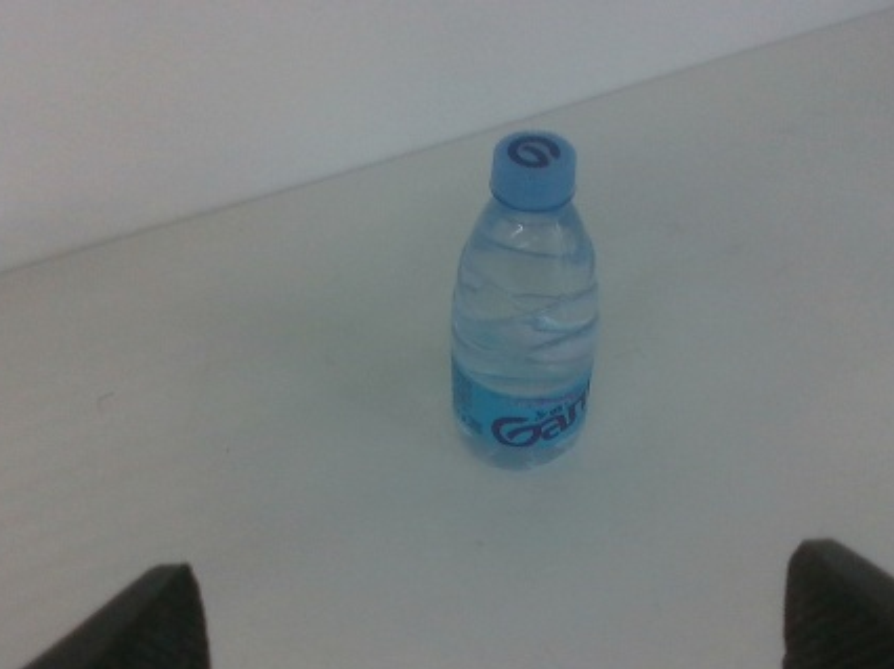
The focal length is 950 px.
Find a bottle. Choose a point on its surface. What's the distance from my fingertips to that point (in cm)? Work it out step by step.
Where the fingertips would meet: pixel (505, 625), depth ≈ 11.9 cm
Bottle: pixel (523, 303), depth ≈ 37.3 cm
Ahead = object depth − fingertip depth = 37.3 − 11.9 = 25.4 cm
Right of the fingertips ≈ 1.6 cm
Down from the fingertips ≈ -6.0 cm
Straight-line distance = √(ahead² + right² + down²) = √(25.4² + 1.6² + (-6.0)²) = 26.1 cm
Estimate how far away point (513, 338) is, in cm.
38.5
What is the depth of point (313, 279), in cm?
55.2
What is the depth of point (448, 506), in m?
0.447
